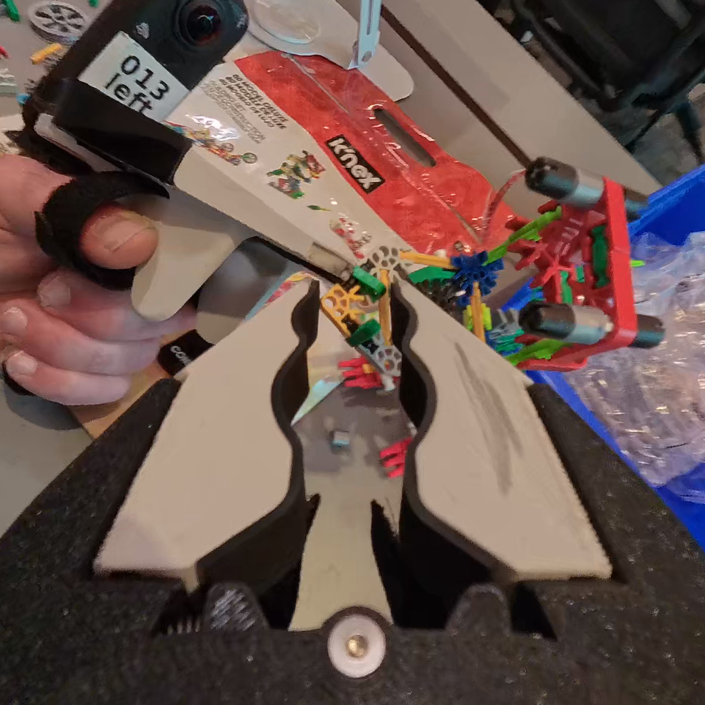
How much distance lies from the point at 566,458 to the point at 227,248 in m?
0.120

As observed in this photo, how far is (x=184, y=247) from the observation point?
16.2 centimetres

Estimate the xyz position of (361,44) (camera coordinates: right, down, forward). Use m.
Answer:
(0.007, -0.262, 0.403)

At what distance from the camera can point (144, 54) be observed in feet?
0.689

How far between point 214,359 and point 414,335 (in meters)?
0.044

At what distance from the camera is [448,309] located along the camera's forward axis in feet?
0.526

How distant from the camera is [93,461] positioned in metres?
0.078

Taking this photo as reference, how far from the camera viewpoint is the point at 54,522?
0.228ft

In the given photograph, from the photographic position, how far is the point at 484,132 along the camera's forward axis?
47.0 centimetres

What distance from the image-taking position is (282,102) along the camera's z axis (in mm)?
379

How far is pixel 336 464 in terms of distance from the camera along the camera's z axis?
27.6 cm

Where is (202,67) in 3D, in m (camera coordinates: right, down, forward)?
(-0.071, -0.136, 0.227)

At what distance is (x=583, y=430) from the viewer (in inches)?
3.32

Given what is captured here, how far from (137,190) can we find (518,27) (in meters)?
2.172

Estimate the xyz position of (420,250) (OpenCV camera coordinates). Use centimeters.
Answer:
(5.1, -7.7, 36.3)
